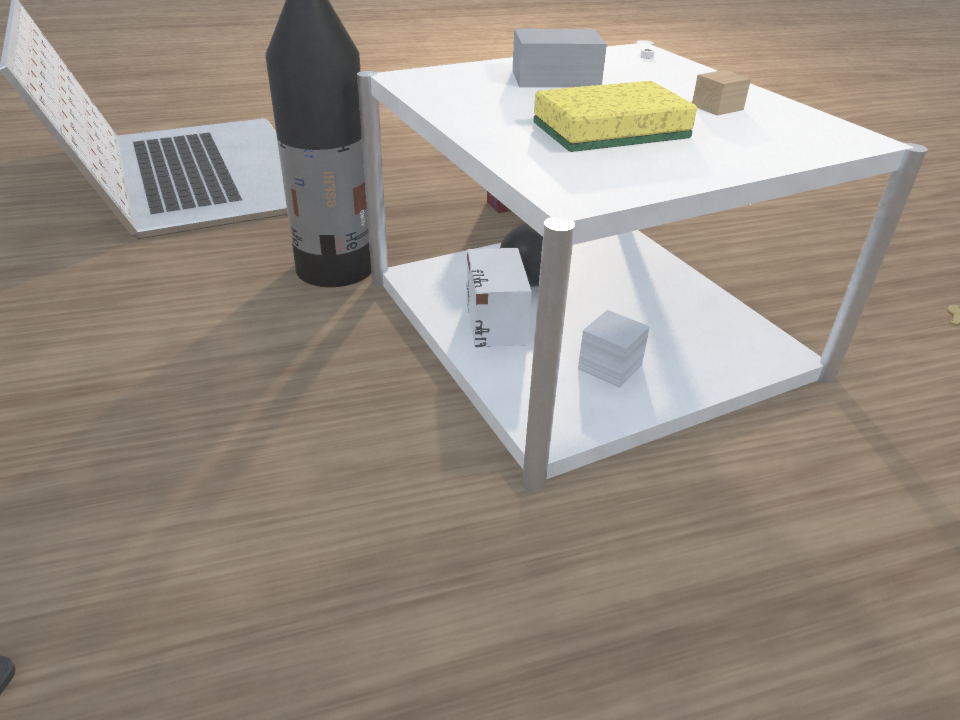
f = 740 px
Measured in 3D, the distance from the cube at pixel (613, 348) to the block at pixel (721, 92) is 8.9 inches.
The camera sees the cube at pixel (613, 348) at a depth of 25.0 inches.
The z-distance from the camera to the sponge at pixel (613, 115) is 21.0 inches.
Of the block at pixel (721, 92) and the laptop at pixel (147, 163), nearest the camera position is the block.
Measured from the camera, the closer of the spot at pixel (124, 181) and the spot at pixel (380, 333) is the spot at pixel (380, 333).
